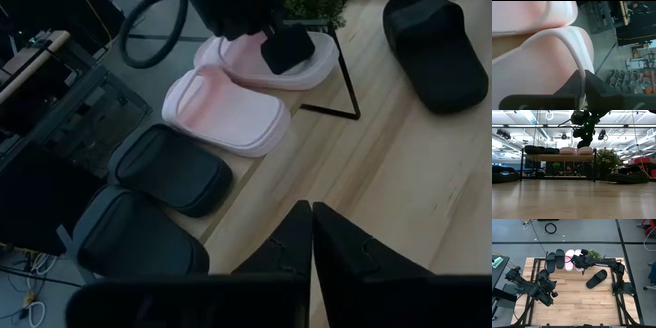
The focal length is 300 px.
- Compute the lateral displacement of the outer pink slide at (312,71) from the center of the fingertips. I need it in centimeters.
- right by 2.2 cm
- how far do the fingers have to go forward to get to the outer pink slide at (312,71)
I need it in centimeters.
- around 27.3 cm
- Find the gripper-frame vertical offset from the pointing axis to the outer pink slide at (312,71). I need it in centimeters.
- up by 4.2 cm
